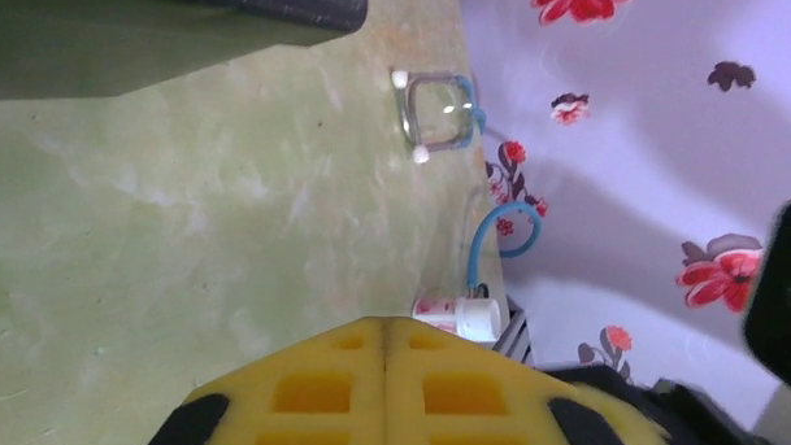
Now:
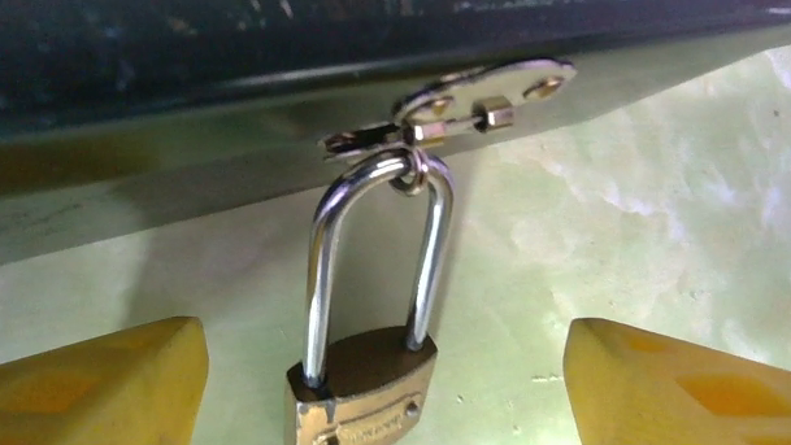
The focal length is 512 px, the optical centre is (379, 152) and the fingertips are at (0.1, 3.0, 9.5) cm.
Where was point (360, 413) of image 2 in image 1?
out of view
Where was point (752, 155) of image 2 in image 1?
[291, 157]
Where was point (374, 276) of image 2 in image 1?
out of view
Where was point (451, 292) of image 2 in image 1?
out of view
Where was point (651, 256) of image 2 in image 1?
[164, 248]
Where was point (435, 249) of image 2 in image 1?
out of view
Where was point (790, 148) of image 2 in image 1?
[326, 156]
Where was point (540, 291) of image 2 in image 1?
out of view
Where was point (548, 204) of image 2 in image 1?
[28, 186]
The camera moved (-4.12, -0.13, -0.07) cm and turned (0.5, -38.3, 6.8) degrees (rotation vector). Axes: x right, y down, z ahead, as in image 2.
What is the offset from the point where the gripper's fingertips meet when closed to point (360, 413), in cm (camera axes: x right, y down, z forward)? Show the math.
Same point in image 1: out of view, so can't triangulate
Estimated depth ≈ 9.6 cm
Right of the camera = (x − centre x) × depth ÷ focal length = (360 − 379) × 9.6 ÷ 512 = -0.4 cm
Down from the camera = (y − centre y) × depth ÷ focal length = (413 − 152) × 9.6 ÷ 512 = 4.9 cm
Offset = (right, down, depth) − fingertips = (-0.4, 4.9, 9.6) − (0.1, 3.0, 9.5) = (-0.5, 1.9, 0.1) cm
Would closing now pinch that exact spot? maybe
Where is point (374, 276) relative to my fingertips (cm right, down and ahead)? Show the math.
Same point in image 1: out of view, so can't triangulate
Estimated depth ≈ 12.7 cm
Right of the camera = (x − centre x) × depth ÷ focal length = (374 − 379) × 12.7 ÷ 512 = -0.1 cm
Down from the camera = (y − centre y) × depth ÷ focal length = (276 − 152) × 12.7 ÷ 512 = 3.1 cm
Offset = (right, down, depth) − fingertips = (-0.1, 3.1, 12.7) − (0.1, 3.0, 9.5) = (-0.2, 0.1, 3.2) cm
Would closing now pinch that exact spot? no
